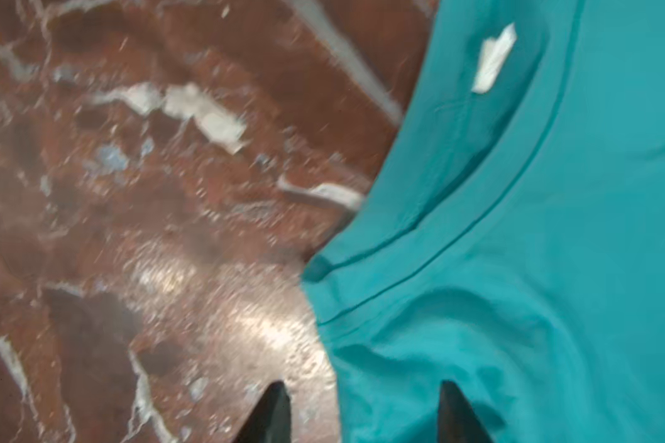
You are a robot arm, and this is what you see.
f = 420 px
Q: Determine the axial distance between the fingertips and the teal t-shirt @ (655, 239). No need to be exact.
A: Roughly 8 centimeters
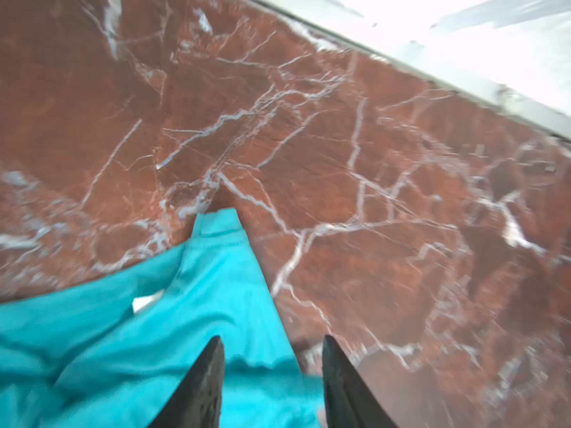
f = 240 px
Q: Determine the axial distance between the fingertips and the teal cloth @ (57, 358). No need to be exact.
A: Roughly 3 centimeters
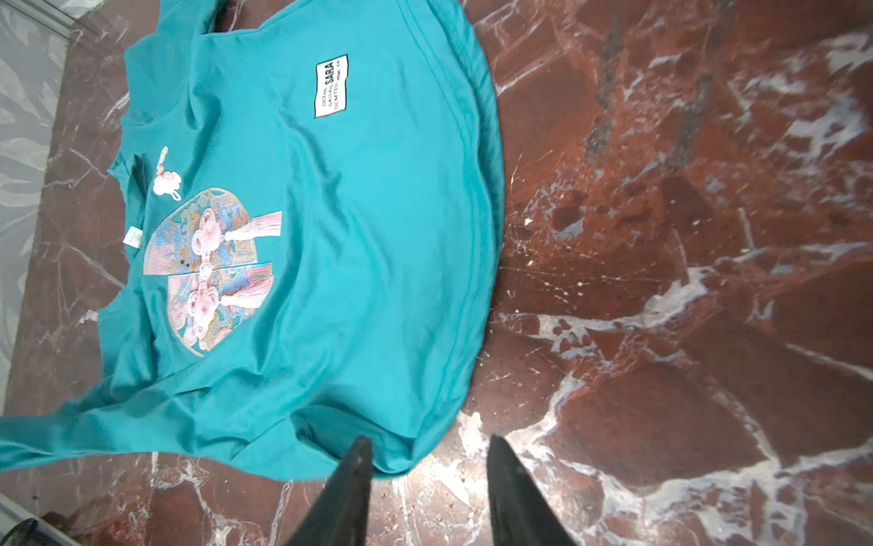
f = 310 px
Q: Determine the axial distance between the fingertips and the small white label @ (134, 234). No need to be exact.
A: Roughly 28 centimeters
